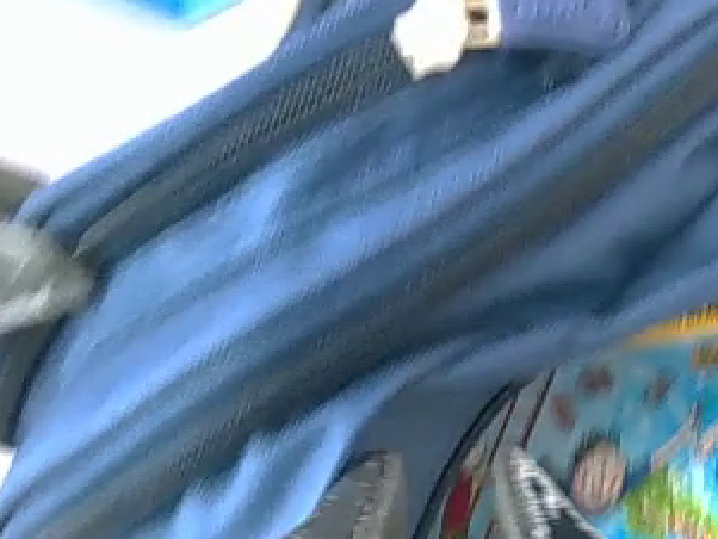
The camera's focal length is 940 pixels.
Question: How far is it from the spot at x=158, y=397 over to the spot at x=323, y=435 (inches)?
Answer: 1.3 inches.

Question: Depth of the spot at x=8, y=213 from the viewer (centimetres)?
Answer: 18.7 centimetres.

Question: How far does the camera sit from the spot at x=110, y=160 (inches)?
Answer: 7.2 inches.

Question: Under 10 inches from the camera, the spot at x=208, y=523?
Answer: Yes.

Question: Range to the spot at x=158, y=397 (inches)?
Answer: 7.2 inches.

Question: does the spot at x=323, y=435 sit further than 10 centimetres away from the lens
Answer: Yes.

